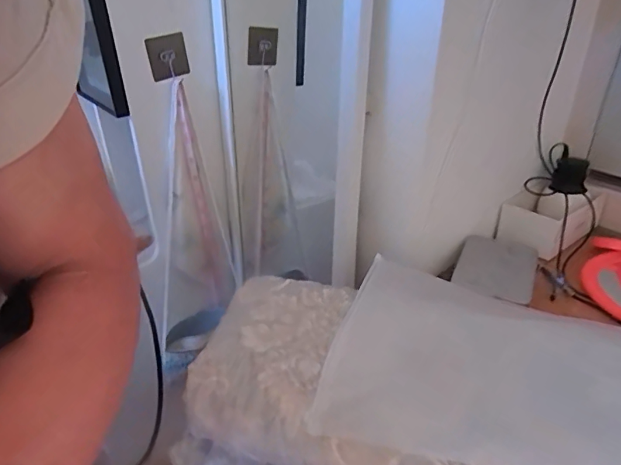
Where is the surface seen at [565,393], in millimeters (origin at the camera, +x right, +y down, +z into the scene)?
(209, 132, 380)

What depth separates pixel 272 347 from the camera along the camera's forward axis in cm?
44.1

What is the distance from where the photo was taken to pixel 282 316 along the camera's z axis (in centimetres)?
47.9

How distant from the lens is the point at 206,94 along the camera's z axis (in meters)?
0.79

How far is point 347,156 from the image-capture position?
2.093 ft

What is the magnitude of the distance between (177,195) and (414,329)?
0.51 m

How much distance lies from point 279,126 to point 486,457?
0.70 metres

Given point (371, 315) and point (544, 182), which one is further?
point (544, 182)

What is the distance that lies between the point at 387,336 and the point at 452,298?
0.355 ft

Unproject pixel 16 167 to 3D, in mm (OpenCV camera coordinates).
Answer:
(-140, -31, 221)

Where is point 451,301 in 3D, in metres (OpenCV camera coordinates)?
(0.157, 0.077, 0.517)

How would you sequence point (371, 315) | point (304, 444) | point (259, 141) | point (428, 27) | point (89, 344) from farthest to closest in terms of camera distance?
1. point (259, 141)
2. point (428, 27)
3. point (371, 315)
4. point (304, 444)
5. point (89, 344)

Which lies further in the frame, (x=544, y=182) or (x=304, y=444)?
(x=544, y=182)

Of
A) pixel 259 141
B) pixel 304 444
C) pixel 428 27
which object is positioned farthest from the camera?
pixel 259 141

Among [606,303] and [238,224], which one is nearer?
[606,303]

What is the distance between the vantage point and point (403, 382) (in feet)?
1.31

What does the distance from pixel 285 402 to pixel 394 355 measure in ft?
0.36

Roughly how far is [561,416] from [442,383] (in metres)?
0.09

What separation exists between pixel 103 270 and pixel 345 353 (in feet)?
0.81

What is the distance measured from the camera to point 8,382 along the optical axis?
0.768ft

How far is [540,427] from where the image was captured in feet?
1.15

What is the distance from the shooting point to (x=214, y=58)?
782mm

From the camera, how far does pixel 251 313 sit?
477mm
